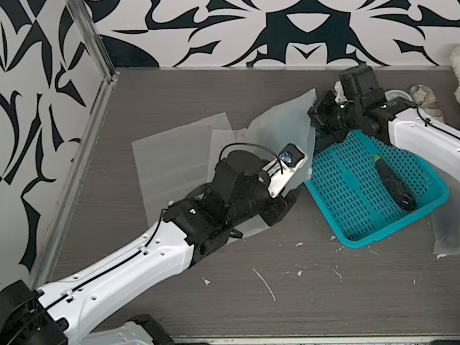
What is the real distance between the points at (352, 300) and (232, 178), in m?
0.420
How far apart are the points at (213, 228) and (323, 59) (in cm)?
75.7
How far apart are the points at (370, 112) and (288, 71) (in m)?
0.579
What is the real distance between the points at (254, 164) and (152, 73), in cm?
71.5
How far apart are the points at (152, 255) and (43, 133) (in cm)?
60.2
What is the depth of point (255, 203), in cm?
68.1
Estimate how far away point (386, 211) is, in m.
0.942
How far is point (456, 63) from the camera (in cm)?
110.9
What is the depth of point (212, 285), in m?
0.847
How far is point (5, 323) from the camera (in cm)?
41.7
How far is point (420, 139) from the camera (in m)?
0.637
